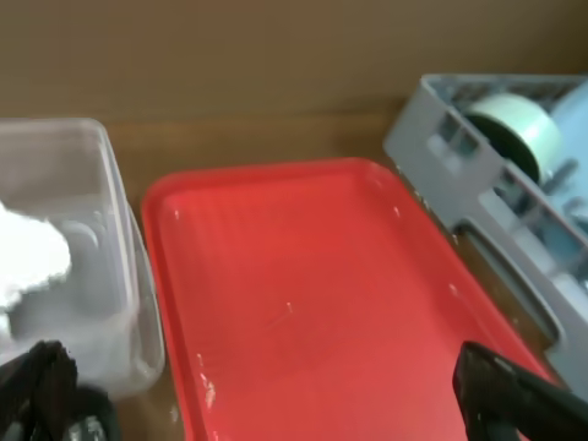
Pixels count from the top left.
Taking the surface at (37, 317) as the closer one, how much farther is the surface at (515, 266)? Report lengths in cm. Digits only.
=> 11.6
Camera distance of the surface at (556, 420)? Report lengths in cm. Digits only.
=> 6.5
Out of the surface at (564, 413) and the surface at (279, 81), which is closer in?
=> surface at (564, 413)
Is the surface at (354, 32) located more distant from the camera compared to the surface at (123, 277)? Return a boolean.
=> True
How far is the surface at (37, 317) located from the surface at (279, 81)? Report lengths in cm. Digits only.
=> 37.9
